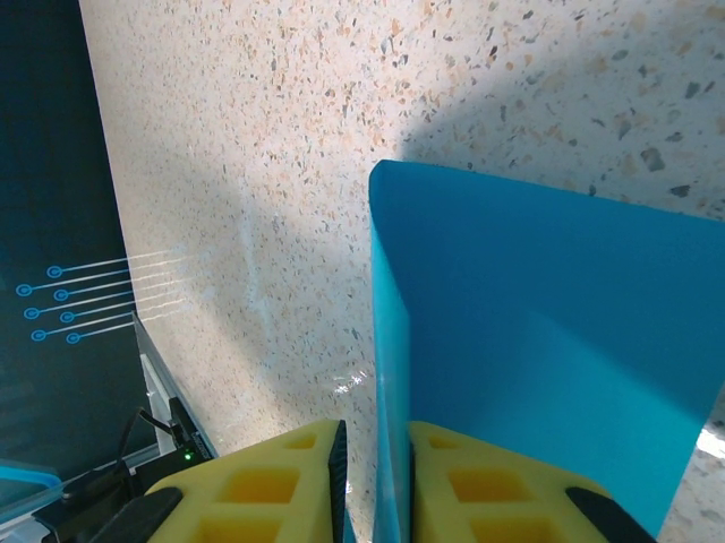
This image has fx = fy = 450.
Based on this photo, what's the distance between the sheet at column 545, row 339 and the dark wall panel at column 45, row 225?
Answer: roughly 0.673 m
Less than 0.2 m from the camera: is that where the sheet at column 545, row 339 is?
Answer: yes
Compare the surface at column 378, row 265 with the dark wall panel at column 45, row 225: which one is closer to the camera?
Answer: the surface at column 378, row 265
Need the closer of the surface at column 529, row 226 and the surface at column 76, row 109 to the camera.
Answer: the surface at column 529, row 226
Is the surface at column 355, row 170 or the surface at column 138, row 60 the nearer one?
Answer: the surface at column 355, row 170
Could you estimate how far the surface at column 197, row 376 is from the camera?
Answer: roughly 0.434 m
distance the surface at column 355, row 170 and the surface at column 76, row 109
Answer: roughly 0.560 m
Looking at this photo, what's the depth of the surface at column 114, row 513?
Answer: roughly 0.409 m
